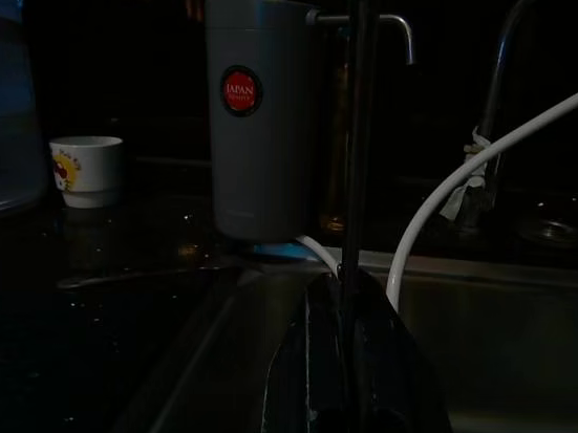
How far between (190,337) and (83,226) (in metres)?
0.237

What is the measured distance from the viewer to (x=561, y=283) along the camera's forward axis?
0.449 m

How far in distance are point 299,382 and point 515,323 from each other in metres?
0.467

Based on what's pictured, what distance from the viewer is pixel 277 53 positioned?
0.398m

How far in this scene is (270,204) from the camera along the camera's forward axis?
17.62 inches

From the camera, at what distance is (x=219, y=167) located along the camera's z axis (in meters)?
0.457

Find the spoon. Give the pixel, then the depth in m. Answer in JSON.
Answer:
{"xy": [356, 133], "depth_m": 0.072}

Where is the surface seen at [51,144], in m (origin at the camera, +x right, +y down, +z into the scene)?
(-0.285, -0.087, 0.521)

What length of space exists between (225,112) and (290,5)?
0.116m

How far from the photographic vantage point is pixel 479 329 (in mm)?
464

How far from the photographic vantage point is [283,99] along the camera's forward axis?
1.350 feet

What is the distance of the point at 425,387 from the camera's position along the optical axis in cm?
6.8

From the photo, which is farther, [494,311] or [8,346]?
[494,311]

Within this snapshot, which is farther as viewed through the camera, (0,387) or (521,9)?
(521,9)

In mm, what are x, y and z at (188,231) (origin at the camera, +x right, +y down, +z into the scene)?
(-113, 16, 483)

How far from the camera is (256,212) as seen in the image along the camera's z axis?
450mm

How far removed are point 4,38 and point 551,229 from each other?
658mm

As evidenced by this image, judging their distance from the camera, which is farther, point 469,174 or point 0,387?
point 469,174
